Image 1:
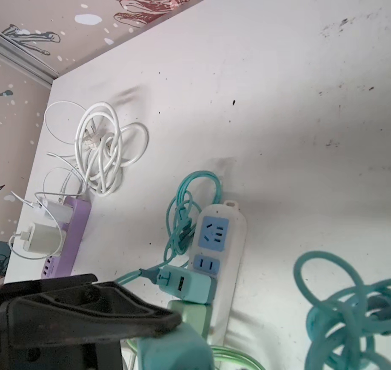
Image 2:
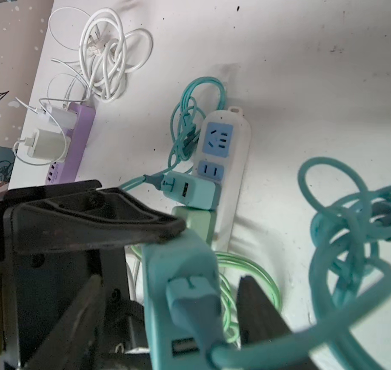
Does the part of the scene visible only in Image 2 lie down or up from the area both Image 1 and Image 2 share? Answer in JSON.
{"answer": "down"}
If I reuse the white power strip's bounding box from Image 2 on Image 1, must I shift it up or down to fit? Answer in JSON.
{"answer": "down"}
